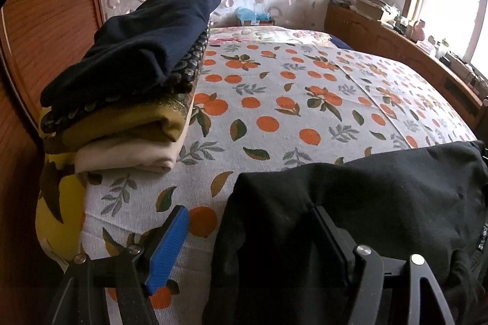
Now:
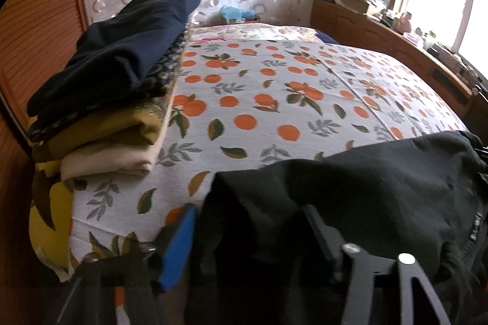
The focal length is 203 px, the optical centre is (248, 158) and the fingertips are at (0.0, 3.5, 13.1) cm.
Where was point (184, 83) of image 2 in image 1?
[204, 81]
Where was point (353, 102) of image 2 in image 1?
[370, 109]
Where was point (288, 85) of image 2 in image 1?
[308, 89]
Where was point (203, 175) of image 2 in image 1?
[226, 175]
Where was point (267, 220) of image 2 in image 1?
[289, 222]
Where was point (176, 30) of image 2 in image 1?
[199, 28]
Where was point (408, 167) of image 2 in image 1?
[423, 175]
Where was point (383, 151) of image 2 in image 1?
[399, 159]
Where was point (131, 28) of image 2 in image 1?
[152, 23]
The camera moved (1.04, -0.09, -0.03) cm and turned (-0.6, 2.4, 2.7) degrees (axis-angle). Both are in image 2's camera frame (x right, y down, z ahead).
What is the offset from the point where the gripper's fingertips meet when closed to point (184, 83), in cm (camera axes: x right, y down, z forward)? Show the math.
Same point in image 1: (204, 81)
Lens distortion: small
Corrected for the turn = (204, 81) rotated by (0.6, -2.4, -2.7) degrees = (191, 80)
Parallax in x = 191 − 184 = 7 px, too small to triangulate
Estimated depth ≈ 21.1 cm
Right of the camera ≈ -7.3 cm
Down from the camera ≈ -8.6 cm
Offset = (right, down, depth) − fingertips = (-7.3, -8.6, 21.1) − (0.0, 3.5, 13.1) = (-7.3, -12.1, 8.0) cm
Between the fingers? no
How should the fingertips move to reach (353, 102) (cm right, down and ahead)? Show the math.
Same point in image 1: (370, 109)
Lens distortion: too large to triangulate
Estimated depth ≈ 21.2 cm
Right of the camera ≈ 12.5 cm
Down from the camera ≈ -6.8 cm
Offset = (right, down, depth) − fingertips = (12.5, -6.8, 21.2) − (0.0, 3.5, 13.1) = (12.5, -10.3, 8.1) cm
Between the fingers? no
